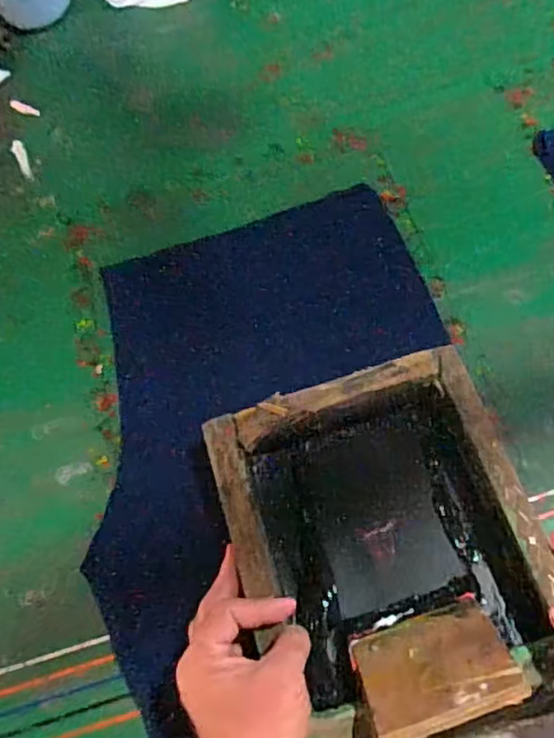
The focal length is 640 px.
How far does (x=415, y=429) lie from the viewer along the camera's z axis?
535mm

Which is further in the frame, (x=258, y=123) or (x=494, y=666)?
(x=258, y=123)

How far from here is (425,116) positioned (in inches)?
29.30

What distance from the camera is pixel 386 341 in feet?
2.143

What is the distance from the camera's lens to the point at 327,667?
470 mm

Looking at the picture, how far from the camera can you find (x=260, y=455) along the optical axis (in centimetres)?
53.1

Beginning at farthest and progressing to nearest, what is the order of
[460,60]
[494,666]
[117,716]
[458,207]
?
[460,60], [458,207], [117,716], [494,666]

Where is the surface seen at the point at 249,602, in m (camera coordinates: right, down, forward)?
(-0.019, 0.166, 0.444)

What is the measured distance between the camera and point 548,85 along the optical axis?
2.410 feet

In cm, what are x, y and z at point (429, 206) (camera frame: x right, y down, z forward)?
(16.3, -17.3, 69.1)

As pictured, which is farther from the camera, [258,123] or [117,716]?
[258,123]

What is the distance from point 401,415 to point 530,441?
12.1 cm

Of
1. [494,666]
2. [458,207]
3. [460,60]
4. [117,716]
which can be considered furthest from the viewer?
[460,60]

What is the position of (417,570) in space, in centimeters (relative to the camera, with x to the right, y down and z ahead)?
(11.5, 16.4, 50.7)

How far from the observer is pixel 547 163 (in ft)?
2.278

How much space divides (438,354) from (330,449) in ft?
0.400

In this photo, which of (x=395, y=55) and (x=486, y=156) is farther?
(x=395, y=55)

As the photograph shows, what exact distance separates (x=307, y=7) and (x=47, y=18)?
0.358 m

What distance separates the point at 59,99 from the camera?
855 millimetres

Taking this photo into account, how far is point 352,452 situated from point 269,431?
73 millimetres

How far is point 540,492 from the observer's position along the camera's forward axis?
524 millimetres

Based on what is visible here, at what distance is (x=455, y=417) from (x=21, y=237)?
552mm

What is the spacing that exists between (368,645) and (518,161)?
0.526 m
